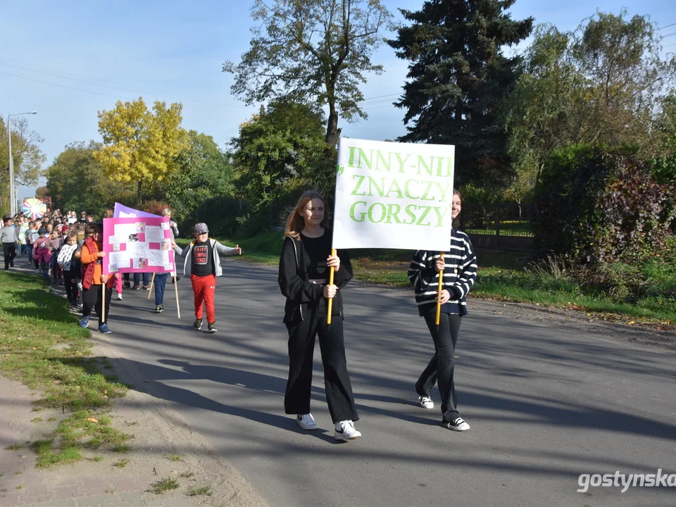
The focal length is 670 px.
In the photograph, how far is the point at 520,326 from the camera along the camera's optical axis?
10.4 m

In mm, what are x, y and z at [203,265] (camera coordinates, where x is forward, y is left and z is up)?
(10211, 2068, -178)

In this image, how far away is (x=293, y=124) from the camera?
111 ft

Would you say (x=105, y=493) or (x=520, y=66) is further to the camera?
(x=520, y=66)

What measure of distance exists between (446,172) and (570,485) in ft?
8.45

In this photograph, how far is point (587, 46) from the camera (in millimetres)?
25247

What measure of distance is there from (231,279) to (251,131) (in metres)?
23.9

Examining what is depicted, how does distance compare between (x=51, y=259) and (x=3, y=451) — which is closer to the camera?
(x=3, y=451)

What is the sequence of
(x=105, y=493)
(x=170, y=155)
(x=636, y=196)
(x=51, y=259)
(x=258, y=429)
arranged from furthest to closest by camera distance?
(x=170, y=155) → (x=51, y=259) → (x=636, y=196) → (x=258, y=429) → (x=105, y=493)

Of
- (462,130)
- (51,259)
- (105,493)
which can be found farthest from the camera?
(462,130)

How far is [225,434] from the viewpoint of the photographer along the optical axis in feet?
17.7

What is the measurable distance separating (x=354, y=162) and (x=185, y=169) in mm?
47204

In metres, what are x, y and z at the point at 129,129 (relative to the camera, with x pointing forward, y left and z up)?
(45.90, 14.38, 8.51)

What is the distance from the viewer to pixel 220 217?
47.7 metres

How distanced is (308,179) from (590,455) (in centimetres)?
2974

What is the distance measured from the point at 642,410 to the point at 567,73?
21.5m

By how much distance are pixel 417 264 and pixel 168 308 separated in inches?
329

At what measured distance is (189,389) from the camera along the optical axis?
6.82 m

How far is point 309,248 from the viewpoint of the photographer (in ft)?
17.2

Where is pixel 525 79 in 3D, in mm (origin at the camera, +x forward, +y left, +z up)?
(24615, -6947, 6453)

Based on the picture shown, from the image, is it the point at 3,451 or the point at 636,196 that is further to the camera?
the point at 636,196

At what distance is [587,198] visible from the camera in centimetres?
1486

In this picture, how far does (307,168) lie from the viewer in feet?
121
